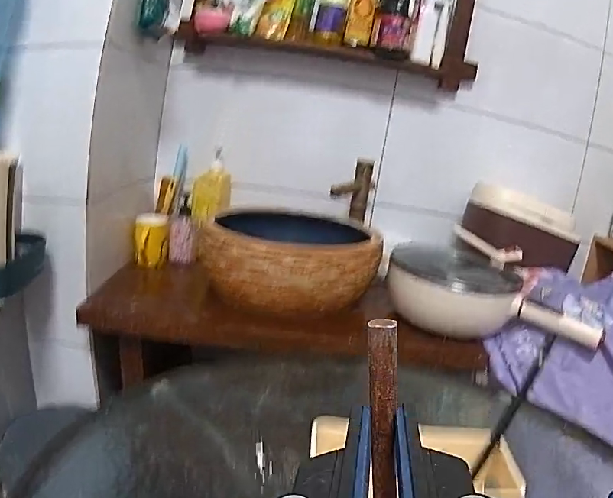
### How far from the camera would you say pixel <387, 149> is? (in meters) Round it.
1.20 metres

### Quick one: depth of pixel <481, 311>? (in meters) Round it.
0.82 metres

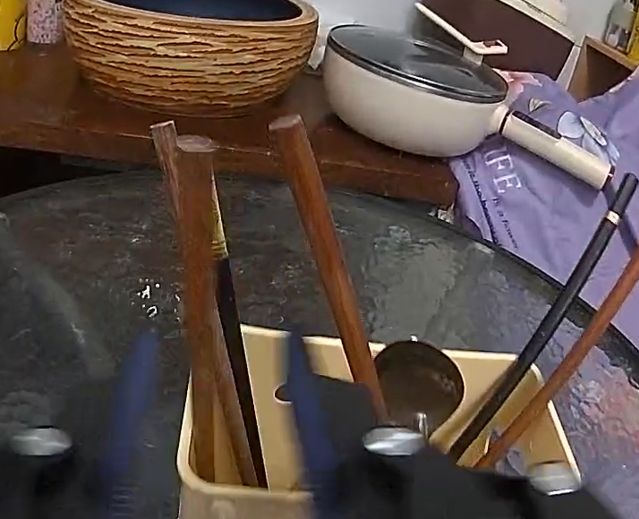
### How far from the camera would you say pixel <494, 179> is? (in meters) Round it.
0.78 metres

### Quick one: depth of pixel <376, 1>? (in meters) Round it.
1.02 metres

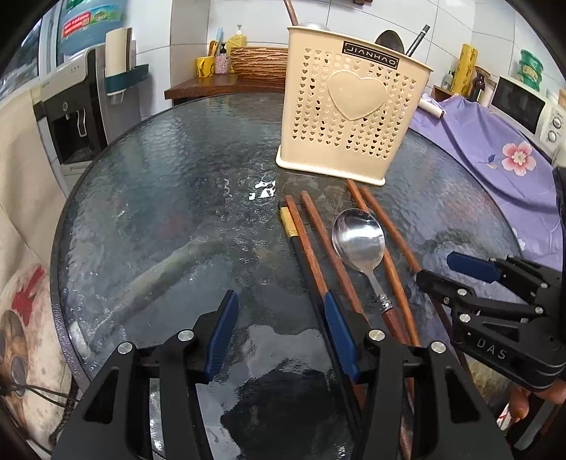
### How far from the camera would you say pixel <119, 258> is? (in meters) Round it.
0.14 metres

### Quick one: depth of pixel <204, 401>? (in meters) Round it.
0.09 metres

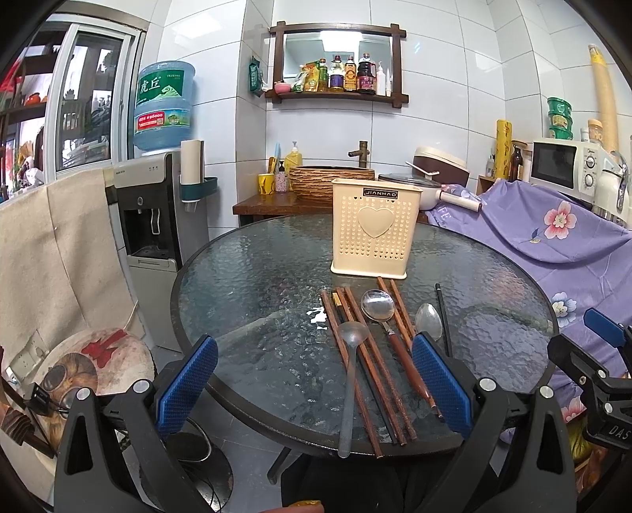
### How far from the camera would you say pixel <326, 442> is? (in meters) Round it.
0.15 metres

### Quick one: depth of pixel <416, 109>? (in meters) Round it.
1.06 metres

